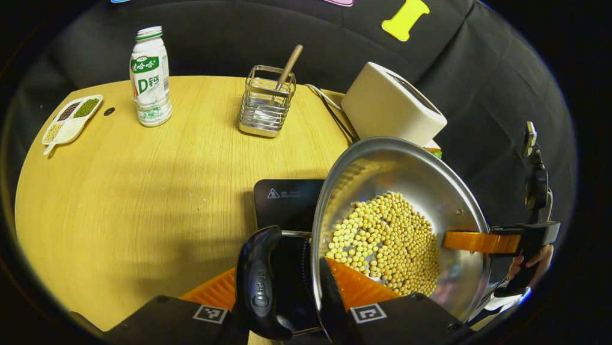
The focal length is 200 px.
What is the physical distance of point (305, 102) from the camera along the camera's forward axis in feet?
1.44

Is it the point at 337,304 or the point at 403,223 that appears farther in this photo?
the point at 403,223

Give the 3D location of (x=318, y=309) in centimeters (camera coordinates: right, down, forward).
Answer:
(0.9, 8.1, 7.7)

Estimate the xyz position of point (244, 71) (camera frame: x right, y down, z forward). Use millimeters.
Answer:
(-175, -343, 478)

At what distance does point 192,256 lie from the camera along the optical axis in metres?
0.17

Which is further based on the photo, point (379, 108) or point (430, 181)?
point (379, 108)

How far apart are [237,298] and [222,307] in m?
0.01

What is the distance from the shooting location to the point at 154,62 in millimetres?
158

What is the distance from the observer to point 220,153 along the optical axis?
268mm

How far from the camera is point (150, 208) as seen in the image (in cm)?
17.7

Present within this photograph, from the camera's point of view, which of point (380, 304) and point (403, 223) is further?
point (403, 223)

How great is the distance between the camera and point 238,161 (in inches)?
10.61

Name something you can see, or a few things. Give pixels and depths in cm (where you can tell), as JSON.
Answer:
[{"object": "wire holder", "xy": [265, 101]}, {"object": "black side handle", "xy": [261, 285], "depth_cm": 7.9}, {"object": "black induction cooktop", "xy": [287, 197], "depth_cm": 20.0}, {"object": "wooden table", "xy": [143, 194], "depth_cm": 18.2}, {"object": "white bottle", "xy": [150, 77], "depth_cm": 17.2}]

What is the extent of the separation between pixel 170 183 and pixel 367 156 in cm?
25.3

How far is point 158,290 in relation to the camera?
0.12 meters

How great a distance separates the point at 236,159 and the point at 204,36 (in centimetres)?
42.2

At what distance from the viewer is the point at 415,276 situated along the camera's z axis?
0.19 metres

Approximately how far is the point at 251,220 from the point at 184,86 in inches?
15.14
